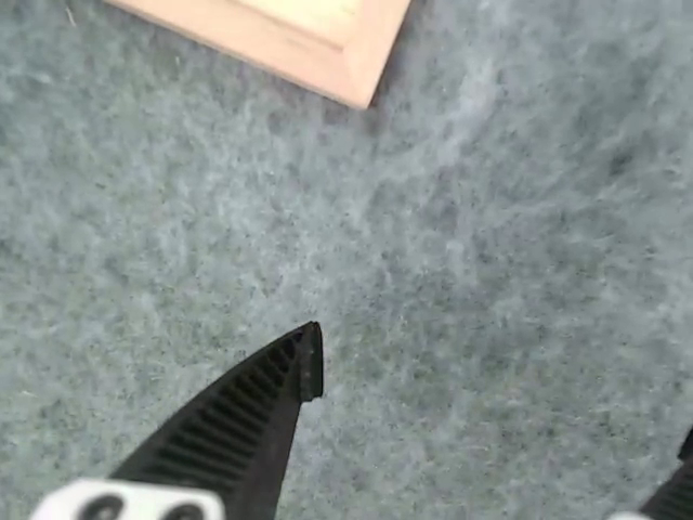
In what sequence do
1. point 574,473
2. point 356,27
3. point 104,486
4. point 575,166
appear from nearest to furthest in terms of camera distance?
point 104,486 → point 356,27 → point 575,166 → point 574,473

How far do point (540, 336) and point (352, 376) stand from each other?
5.8 centimetres

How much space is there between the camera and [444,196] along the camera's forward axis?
135 millimetres

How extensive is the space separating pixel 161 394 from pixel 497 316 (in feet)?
0.328

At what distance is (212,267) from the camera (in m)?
0.133

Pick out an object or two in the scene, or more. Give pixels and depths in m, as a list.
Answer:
- tray [325, 43]: 0.116 m

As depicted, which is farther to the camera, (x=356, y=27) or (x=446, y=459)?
(x=446, y=459)

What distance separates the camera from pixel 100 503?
0.225ft

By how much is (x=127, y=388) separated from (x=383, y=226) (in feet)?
0.281

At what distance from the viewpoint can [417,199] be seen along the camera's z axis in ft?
0.441

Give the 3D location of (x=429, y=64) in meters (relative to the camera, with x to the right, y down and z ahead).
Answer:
(0.019, -0.051, 0.126)

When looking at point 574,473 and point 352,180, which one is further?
point 574,473

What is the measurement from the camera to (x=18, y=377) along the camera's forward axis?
0.135 metres

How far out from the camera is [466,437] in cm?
15.4

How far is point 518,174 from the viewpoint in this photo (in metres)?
0.135

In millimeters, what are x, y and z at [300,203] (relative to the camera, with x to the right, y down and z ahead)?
(-15, -16, 132)

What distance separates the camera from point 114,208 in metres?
0.127

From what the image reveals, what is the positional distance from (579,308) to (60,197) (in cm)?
14.7
